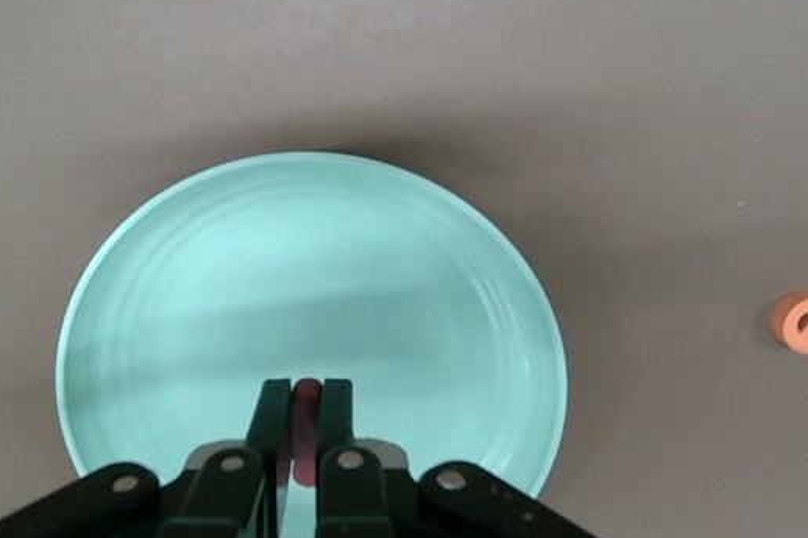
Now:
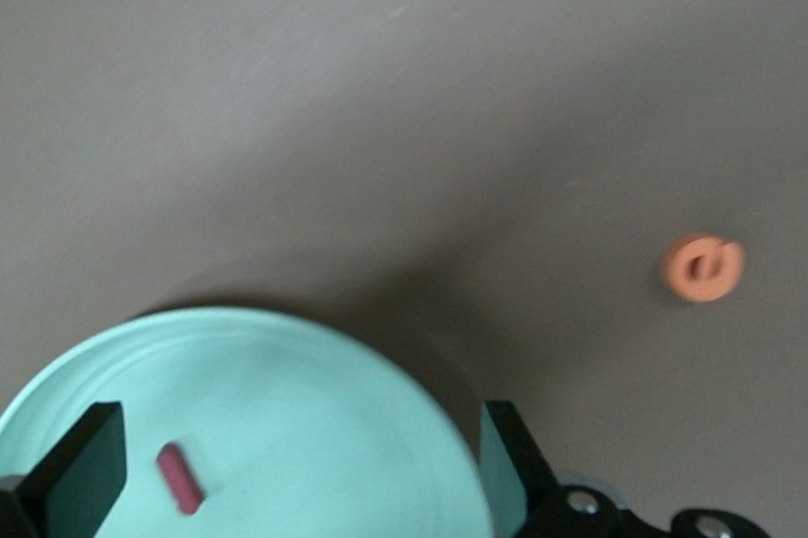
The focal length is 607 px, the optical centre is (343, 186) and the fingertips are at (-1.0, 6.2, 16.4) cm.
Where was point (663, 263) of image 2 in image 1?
[778, 306]
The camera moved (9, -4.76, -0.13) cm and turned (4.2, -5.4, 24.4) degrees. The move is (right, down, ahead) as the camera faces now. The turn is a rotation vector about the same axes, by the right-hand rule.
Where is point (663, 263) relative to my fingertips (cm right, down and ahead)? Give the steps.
In image 1: (778, 306)
Lens distortion: small
Corrected for the turn = (778, 306) rotated by (-4.2, 5.4, -24.4) degrees = (895, 142)
Shift in x = 895 - 663 = 232 px
Pixels from centre = 895 - 343 = 552 px
Depth = (focal length × move right - pixels from centre × move ahead) / shift = (607 × 9 - 552 × (-0.13)) / 232 = (5463 - (-71.76)) / 232 = 5534.76 / 232 = 23.9 cm
Right of the camera ≈ 12.8 cm
Down from the camera ≈ 3.1 cm
Offset = (right, down, depth) - fingertips = (12.8, 3.1, 23.9) - (-1.0, 6.2, 16.4) = (13.8, -3.1, 7.5) cm
If I closed now, would that point be between the fingertips? no
